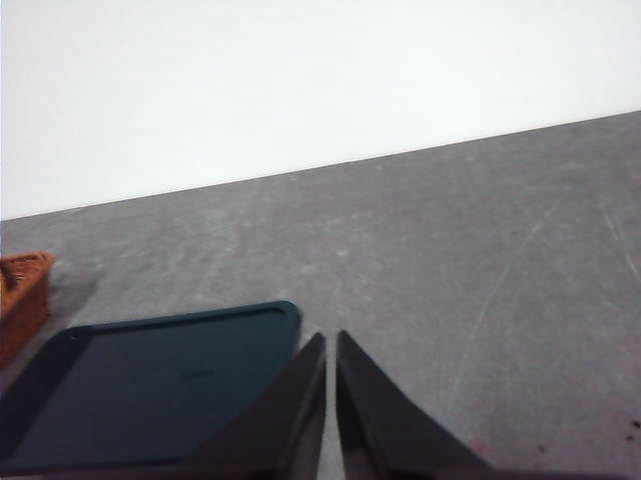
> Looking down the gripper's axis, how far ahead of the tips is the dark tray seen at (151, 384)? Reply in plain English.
Depth-wise, along the approach, the dark tray seen at (151, 384) lies in front of the fingers by 215 millimeters.
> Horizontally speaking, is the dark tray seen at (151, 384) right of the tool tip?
no
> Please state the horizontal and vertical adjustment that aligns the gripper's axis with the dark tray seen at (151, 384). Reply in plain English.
The in-plane displacement from the gripper axis to the dark tray seen at (151, 384) amounts to 153 millimeters left and 187 millimeters down.
